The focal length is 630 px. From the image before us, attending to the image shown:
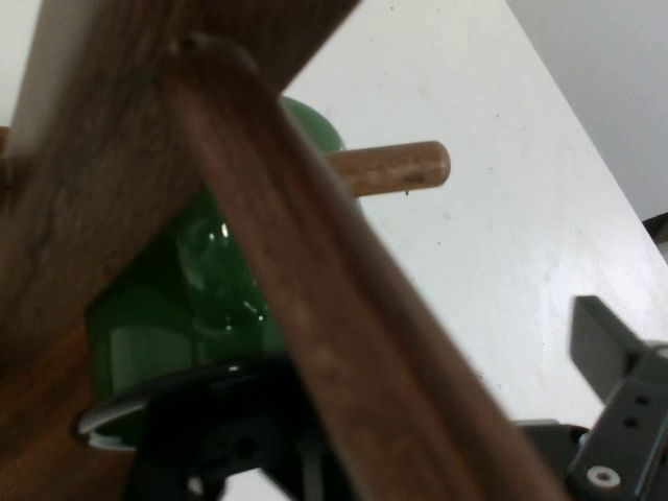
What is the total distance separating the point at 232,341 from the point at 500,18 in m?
0.436

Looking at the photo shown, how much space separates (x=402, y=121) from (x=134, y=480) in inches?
12.56

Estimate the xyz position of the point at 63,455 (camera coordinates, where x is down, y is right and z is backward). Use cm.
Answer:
(6.7, -8.9, -20.8)

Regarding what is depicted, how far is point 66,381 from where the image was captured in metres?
0.214

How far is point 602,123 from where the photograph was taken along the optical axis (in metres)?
0.739

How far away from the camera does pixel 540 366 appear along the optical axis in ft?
1.291

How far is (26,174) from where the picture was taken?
0.331ft

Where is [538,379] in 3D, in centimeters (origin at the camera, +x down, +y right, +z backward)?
(8.0, 12.5, -38.9)

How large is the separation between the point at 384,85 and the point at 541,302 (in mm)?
173

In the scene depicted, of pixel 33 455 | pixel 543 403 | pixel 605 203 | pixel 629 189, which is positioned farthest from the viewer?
pixel 629 189

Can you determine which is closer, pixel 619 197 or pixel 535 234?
pixel 535 234

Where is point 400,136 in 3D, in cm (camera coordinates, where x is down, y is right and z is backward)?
(-7.0, 4.0, -38.7)

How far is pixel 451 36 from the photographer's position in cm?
45.1

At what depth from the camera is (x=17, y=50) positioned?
26.1 cm

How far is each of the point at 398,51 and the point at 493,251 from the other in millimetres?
143

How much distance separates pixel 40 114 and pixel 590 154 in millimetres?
490

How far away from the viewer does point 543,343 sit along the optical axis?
1.320 feet

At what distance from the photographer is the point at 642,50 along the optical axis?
2.132 feet

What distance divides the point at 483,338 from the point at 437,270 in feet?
0.160

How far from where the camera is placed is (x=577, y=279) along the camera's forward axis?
17.58 inches

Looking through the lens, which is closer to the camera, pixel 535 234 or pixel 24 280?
pixel 24 280

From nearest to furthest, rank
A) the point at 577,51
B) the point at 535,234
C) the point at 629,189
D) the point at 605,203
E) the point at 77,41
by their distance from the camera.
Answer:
the point at 77,41 → the point at 535,234 → the point at 605,203 → the point at 577,51 → the point at 629,189

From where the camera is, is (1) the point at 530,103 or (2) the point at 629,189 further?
(2) the point at 629,189
